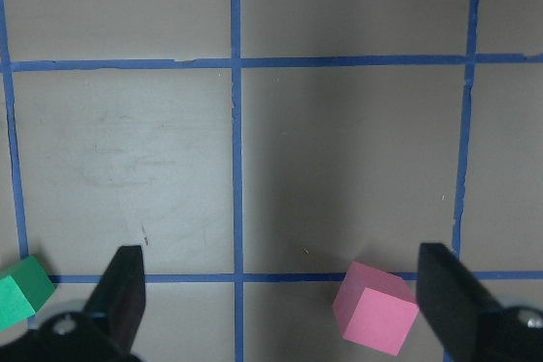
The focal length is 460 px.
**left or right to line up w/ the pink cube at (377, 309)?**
Right

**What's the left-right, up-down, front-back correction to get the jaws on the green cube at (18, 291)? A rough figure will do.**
Left 246 millimeters, down 167 millimeters, forward 260 millimeters

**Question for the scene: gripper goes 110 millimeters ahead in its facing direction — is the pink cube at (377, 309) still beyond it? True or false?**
True

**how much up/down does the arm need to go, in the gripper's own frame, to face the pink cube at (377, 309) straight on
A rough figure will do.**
Down 178 millimeters

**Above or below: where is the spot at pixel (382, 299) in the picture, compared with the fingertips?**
Below

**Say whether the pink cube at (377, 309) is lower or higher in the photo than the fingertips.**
Lower

